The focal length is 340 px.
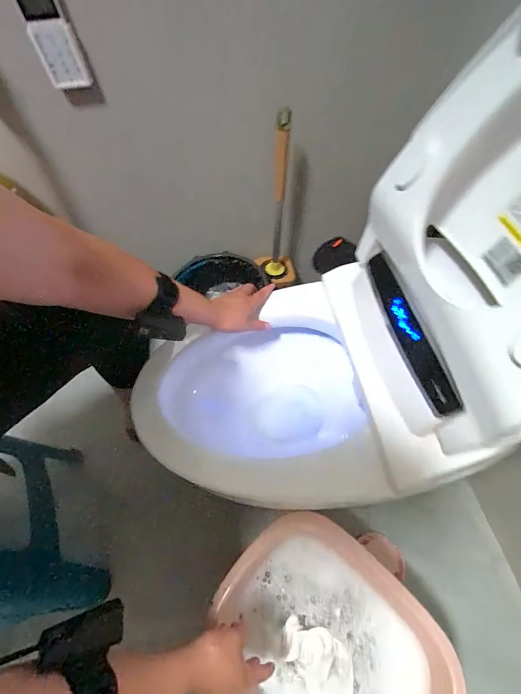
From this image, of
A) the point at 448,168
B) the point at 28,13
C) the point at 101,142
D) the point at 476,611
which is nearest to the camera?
the point at 448,168

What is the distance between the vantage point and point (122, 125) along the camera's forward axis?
0.648 meters

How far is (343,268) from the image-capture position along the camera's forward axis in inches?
25.51

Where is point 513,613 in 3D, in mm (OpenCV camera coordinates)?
(480, 501, 654)

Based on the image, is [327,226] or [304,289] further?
[327,226]

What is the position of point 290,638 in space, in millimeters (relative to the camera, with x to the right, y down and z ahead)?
(51, 480, 586)

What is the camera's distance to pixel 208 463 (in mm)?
527

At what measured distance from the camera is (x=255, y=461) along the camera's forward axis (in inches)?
20.68

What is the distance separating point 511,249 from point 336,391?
399 millimetres

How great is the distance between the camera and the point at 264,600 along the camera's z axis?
617mm

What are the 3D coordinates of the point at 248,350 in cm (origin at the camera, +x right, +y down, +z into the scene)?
(-2.5, 0.3, 73.1)

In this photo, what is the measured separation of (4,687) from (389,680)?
0.535 meters

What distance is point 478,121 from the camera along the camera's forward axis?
0.367 metres

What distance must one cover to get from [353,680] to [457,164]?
783 millimetres

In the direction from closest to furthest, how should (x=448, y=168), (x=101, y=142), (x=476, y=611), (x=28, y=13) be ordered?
(x=448, y=168)
(x=28, y=13)
(x=101, y=142)
(x=476, y=611)

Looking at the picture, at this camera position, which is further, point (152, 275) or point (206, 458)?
point (206, 458)

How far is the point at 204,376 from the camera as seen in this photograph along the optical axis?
2.364 feet

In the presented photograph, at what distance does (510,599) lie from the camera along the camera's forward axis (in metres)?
0.659

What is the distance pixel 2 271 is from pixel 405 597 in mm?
713

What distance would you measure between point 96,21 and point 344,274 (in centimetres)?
54.3

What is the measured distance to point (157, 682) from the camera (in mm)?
371

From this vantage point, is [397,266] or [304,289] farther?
[304,289]

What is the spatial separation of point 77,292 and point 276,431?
463mm
